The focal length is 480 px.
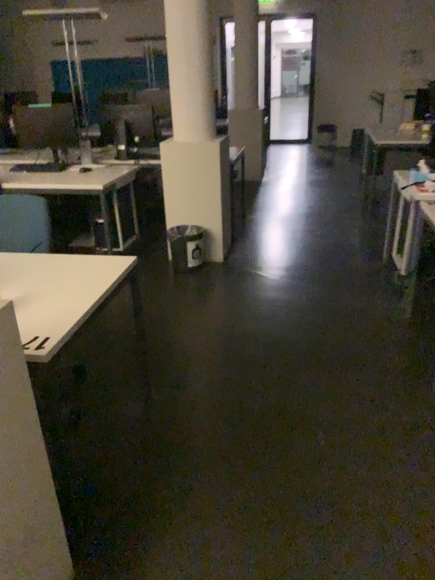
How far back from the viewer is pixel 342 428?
2113 mm

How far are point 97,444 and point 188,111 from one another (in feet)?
8.39

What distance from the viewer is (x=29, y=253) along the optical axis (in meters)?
2.21

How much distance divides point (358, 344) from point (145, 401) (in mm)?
1236

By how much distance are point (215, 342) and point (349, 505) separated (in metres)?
1.28

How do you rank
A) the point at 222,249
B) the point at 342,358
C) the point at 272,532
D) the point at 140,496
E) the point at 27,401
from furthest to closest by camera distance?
the point at 222,249
the point at 342,358
the point at 140,496
the point at 272,532
the point at 27,401

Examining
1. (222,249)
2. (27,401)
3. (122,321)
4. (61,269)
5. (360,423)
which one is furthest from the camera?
(222,249)

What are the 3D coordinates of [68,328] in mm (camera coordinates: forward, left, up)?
(1537, 471, -142)

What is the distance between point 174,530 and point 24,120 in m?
3.67

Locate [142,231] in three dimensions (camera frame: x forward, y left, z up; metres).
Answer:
(4.77, 0.73, 0.52)

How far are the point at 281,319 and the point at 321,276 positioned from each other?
2.48 ft

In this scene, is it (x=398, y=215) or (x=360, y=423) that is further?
(x=398, y=215)

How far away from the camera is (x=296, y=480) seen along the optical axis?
1849 millimetres

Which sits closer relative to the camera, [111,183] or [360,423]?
[360,423]

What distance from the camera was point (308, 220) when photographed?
4.98 metres

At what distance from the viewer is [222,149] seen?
13.5ft

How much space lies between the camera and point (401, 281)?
10.2 ft

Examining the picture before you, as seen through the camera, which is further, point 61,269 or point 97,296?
point 61,269

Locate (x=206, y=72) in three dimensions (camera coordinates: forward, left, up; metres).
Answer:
(3.58, 0.08, 1.56)

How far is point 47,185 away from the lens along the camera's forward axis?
3555mm

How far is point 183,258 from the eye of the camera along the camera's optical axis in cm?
387

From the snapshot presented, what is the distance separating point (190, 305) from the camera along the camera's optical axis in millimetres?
3270

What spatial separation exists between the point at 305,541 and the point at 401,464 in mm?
538
